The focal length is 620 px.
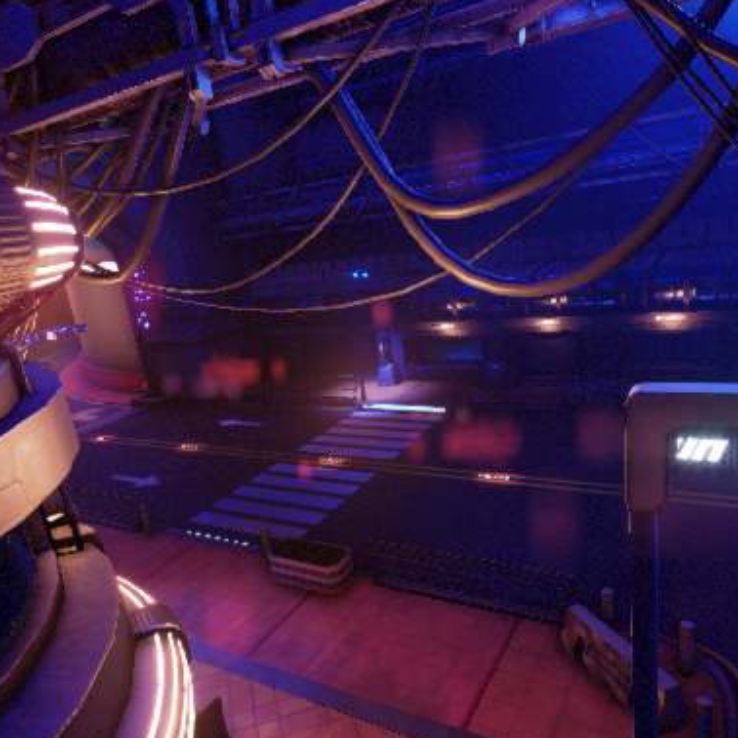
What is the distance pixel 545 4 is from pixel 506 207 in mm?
22720

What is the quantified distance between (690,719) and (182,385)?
3068 centimetres

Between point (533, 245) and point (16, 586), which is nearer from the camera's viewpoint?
point (16, 586)

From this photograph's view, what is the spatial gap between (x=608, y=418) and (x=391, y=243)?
538 inches

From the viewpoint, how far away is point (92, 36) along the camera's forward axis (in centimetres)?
855

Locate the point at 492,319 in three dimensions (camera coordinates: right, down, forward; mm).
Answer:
(5821, -2269, 30303)

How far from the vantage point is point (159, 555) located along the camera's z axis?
18.2m

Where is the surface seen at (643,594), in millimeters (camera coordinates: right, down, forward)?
(2305, 1923, 5310)

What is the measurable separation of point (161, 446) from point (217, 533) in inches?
424

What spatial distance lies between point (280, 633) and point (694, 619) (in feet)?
29.1

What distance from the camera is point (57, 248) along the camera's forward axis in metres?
4.60

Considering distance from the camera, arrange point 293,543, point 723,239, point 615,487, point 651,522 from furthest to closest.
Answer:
point 723,239 > point 615,487 > point 293,543 > point 651,522

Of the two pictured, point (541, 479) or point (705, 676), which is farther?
point (541, 479)

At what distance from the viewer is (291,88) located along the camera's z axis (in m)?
34.8

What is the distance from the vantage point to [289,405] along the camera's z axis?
107ft

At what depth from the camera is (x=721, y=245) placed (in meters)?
25.0

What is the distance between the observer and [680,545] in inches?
622

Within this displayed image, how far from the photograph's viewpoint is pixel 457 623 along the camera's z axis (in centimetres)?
1354

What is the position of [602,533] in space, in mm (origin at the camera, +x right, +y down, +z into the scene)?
(6163, 4443, 16749)

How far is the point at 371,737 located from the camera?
35.3 ft

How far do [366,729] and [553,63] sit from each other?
121ft

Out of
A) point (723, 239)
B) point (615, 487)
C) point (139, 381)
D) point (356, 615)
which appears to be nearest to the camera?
point (356, 615)
